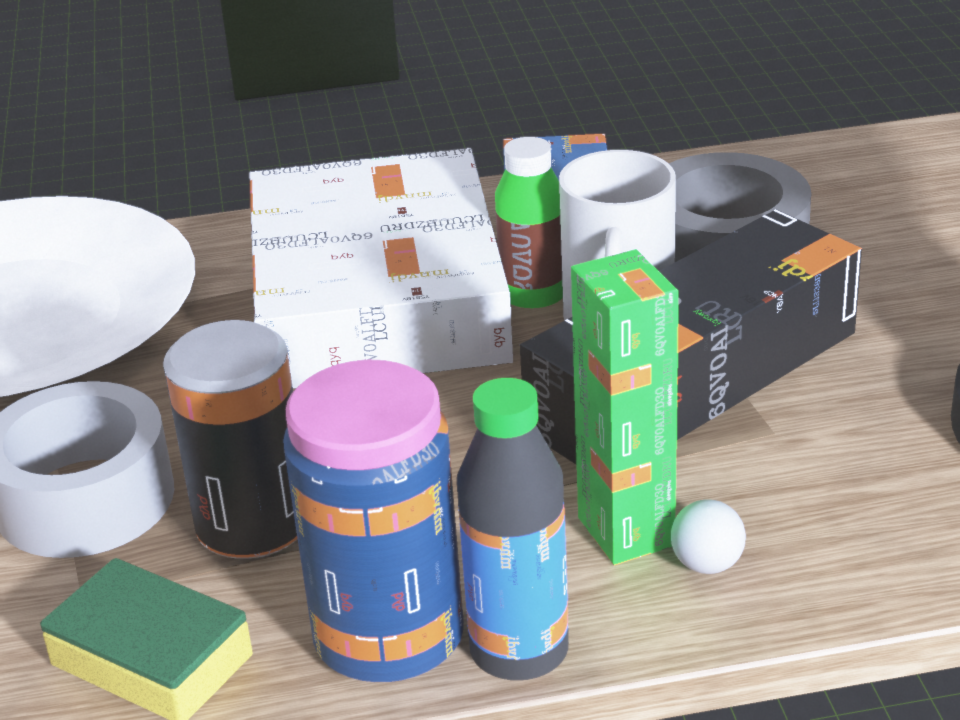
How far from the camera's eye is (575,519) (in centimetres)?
97.8

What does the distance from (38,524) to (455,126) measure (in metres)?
2.45

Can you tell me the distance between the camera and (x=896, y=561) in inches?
36.79

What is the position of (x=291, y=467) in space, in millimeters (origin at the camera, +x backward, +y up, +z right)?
(-820, -51, -90)

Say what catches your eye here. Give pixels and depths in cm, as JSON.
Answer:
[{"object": "can", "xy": [234, 435], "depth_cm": 91.1}, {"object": "ball", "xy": [708, 536], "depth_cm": 91.0}]

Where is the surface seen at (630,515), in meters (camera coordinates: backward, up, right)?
(-0.928, -0.084, 0.081)

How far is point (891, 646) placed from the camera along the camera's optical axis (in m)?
0.89

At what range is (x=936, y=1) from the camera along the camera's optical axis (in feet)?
12.16

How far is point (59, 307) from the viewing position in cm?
118.8

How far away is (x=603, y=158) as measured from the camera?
44.06 inches

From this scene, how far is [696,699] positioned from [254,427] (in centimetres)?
27.0

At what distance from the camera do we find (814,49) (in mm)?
3541

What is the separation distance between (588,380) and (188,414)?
211 millimetres

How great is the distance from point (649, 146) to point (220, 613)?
8.028 feet

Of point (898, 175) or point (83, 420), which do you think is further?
point (898, 175)

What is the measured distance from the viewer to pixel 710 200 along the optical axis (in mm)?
1229

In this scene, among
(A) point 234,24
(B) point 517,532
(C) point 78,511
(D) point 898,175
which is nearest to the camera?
(B) point 517,532

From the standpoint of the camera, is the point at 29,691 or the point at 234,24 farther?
the point at 234,24
